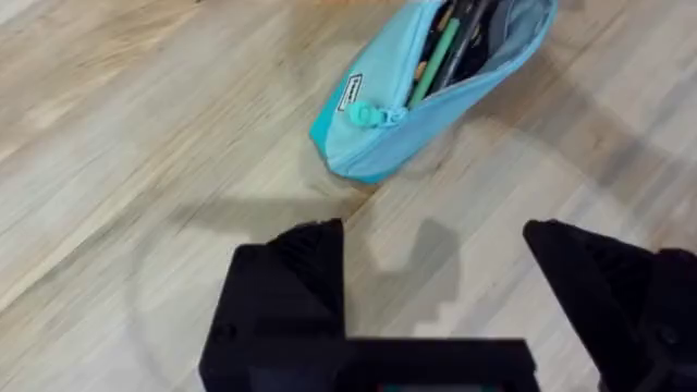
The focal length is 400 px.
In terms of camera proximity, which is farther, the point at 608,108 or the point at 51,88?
the point at 608,108

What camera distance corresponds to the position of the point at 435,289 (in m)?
0.361

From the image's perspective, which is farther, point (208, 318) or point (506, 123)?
point (506, 123)

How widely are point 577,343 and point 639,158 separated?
19.9 centimetres

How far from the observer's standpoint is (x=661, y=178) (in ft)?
1.340

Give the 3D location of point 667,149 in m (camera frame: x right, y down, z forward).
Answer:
(0.335, -0.052, 0.413)

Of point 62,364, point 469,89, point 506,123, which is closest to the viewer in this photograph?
point 469,89

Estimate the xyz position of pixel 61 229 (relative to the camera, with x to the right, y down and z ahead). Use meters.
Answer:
(-0.229, 0.023, 0.320)

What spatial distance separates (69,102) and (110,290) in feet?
0.525

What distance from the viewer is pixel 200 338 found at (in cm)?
32.6

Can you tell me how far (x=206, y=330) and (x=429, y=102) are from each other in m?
0.251

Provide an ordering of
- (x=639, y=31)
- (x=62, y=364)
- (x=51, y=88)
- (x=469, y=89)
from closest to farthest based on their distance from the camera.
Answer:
(x=469, y=89) < (x=62, y=364) < (x=51, y=88) < (x=639, y=31)

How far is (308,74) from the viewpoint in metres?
0.364

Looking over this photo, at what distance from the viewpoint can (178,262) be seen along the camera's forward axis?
330mm

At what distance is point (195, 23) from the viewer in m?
0.354

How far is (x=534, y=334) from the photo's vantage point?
371mm

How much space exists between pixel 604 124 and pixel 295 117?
313 millimetres

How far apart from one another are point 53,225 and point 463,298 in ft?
1.157

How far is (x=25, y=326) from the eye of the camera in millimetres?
308

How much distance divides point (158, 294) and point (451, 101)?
276 millimetres

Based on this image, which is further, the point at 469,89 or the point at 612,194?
the point at 612,194

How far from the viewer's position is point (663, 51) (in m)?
0.423

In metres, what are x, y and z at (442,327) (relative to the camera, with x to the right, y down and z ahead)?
(0.088, 0.115, 0.358)
